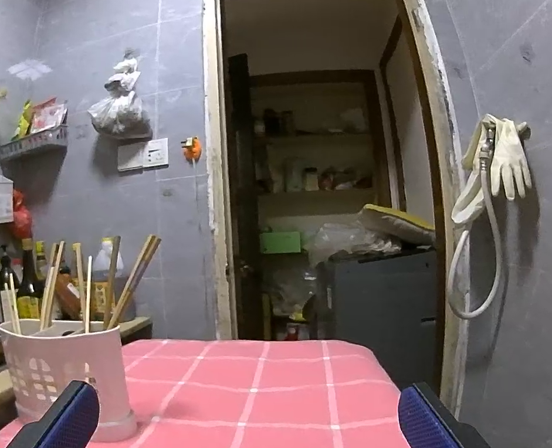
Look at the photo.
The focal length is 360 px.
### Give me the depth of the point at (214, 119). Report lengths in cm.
~107.6 centimetres

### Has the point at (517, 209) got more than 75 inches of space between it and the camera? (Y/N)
N

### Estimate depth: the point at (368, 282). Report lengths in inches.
~54.0 inches

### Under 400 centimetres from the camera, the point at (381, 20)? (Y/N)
Y

